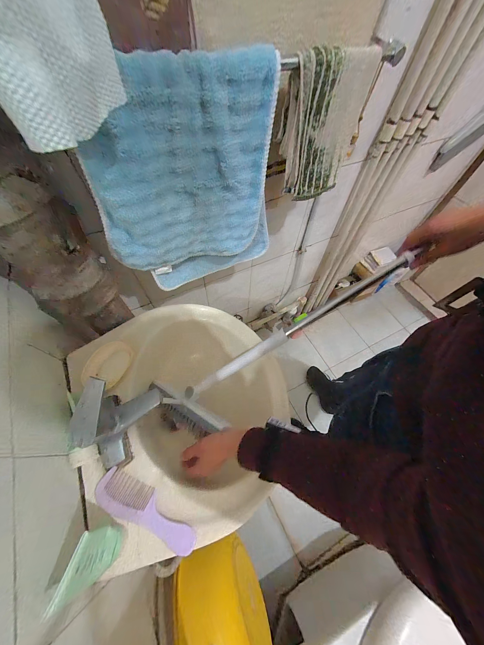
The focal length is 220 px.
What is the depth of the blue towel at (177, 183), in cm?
43.6
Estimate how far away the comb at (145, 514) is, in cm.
36.7
